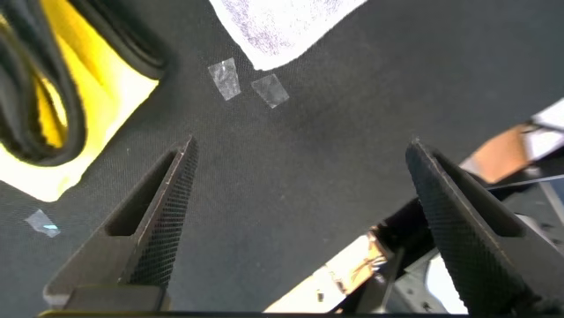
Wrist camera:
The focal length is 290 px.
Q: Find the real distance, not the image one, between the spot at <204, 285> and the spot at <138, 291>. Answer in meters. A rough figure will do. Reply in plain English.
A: Measured point to point, the spot at <204, 285> and the spot at <138, 291> are 0.26 m apart.
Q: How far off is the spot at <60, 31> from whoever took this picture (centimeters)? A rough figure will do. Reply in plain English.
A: The spot at <60, 31> has a depth from the camera of 17 cm.
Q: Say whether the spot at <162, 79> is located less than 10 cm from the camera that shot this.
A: no
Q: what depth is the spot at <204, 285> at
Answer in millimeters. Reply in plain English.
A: Relative to the camera, the spot at <204, 285> sits at a depth of 296 mm.
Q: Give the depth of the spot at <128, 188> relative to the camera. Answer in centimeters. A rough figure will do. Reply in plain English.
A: Along the camera's viewing axis, the spot at <128, 188> is 25 cm out.
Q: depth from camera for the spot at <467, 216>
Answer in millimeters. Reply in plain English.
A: The spot at <467, 216> has a depth from the camera of 81 mm.
